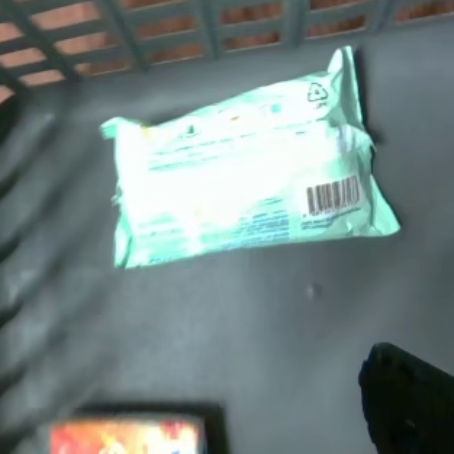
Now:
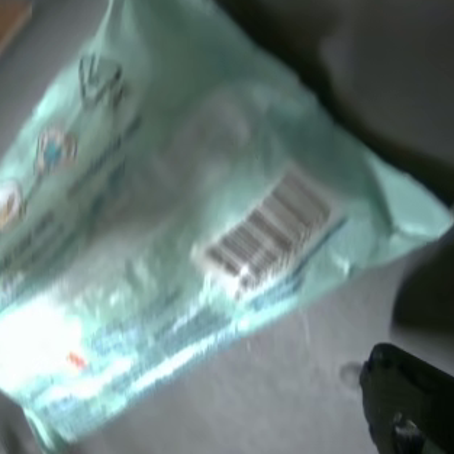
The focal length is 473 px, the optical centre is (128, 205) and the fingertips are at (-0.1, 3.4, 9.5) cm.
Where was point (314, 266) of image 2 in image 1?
[339, 220]
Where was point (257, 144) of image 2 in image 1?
[350, 157]
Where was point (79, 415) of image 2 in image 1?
[170, 245]
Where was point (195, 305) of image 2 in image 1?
[282, 211]
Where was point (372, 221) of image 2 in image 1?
[368, 215]
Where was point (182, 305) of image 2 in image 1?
[276, 207]
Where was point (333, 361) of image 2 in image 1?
[310, 277]
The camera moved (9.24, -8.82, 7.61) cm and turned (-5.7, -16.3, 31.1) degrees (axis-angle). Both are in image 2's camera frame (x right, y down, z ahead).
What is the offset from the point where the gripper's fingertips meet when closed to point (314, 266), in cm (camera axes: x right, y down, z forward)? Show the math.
Match in image 1: (339, 220)
Lens distortion: small
Without the rotation = (339, 220) rotated by (5.7, 16.3, -31.1) degrees = (484, -2)
Parallax in y = -2 - 266 = -268 px
Pixels from centre = -2 - 205 = -207 px
Depth = (focal length * move down - pixels from centre * move ahead) / parallax = (473 * (-8.82) - (-207) * 7.61) / (-268) = (-4171.86 - (-1575.27)) / (-268) = -2596.59 / (-268) = 9.7 cm
Right of the camera = (x - centre x) * depth / focal length = (314 - 128) * 9.7 / 473 = 3.8 cm
Down from the camera = (y - centre y) * depth / focal length = (266 - 205) * 9.7 / 473 = 1.3 cm
Offset = (right, down, depth) - fingertips = (3.8, 1.3, 9.7) - (-0.1, 3.4, 9.5) = (3.9, -2.1, 0.2) cm
Between the fingers? no
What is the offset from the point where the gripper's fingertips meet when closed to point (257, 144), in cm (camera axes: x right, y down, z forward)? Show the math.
Match in image 1: (350, 157)
Lens distortion: small
Without the rotation = (350, 157) rotated by (5.7, 16.3, -31.1) degrees = (459, -77)
Parallax in y = -77 - 144 = -221 px
Pixels from centre = -77 - 205 = -282 px
Depth = (focal length * move down - pixels from centre * move ahead) / parallax = (473 * (-8.82) - (-282) * 7.61) / (-221) = (-4171.86 - (-2146.02)) / (-221) = -2025.84 / (-221) = 9.2 cm
Right of the camera = (x - centre x) * depth / focal length = (257 - 128) * 9.2 / 473 = 2.5 cm
Down from the camera = (y - centre y) * depth / focal length = (144 - 205) * 9.2 / 473 = -1.2 cm
Offset = (right, down, depth) - fingertips = (2.5, -1.2, 9.2) - (-0.1, 3.4, 9.5) = (2.6, -4.6, -0.3) cm
Between the fingers? no
